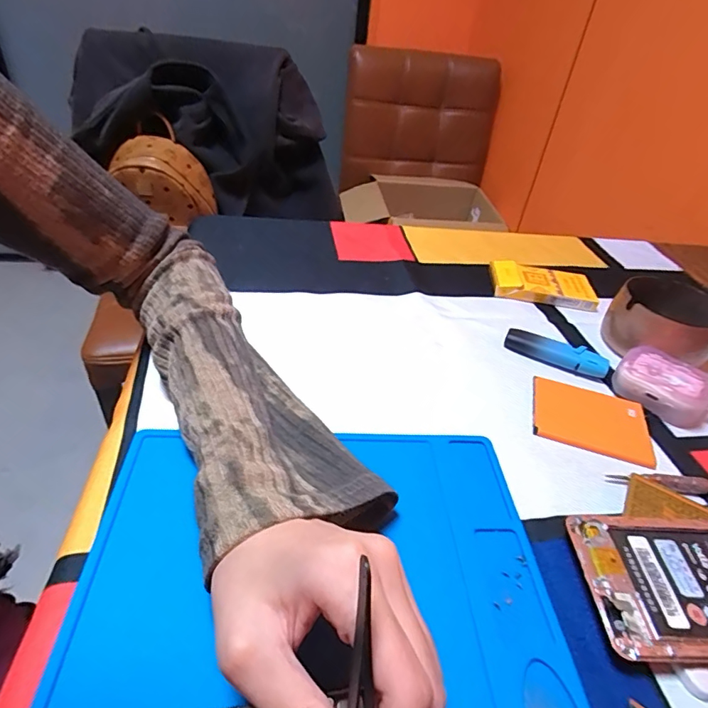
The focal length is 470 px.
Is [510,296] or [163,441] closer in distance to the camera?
[163,441]

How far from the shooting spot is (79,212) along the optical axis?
0.280 meters

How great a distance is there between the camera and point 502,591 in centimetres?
24.2

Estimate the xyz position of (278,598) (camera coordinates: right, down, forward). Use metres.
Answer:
(-0.027, 0.087, 0.168)

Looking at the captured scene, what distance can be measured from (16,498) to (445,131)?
1525mm

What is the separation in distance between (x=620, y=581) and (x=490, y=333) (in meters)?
0.231

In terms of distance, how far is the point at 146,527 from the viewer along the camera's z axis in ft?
0.839

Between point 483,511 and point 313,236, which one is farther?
point 313,236

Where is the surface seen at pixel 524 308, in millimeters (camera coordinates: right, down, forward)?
(170, -46, 469)

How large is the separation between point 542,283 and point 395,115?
95.7 centimetres

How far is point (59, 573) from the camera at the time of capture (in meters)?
0.229

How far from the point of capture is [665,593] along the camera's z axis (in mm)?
236

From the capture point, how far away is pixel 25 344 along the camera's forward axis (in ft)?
5.043

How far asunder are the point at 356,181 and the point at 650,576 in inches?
49.59

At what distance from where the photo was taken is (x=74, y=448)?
1399 millimetres

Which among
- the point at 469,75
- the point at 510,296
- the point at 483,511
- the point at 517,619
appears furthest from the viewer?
the point at 469,75

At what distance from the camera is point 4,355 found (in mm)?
1500

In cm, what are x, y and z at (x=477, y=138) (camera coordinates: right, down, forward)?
(34.4, -60.0, 131.7)

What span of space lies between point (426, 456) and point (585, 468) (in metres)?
0.109

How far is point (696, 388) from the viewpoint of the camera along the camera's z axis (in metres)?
0.350

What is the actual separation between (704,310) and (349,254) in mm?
342

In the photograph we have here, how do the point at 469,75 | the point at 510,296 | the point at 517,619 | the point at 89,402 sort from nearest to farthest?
1. the point at 517,619
2. the point at 510,296
3. the point at 469,75
4. the point at 89,402
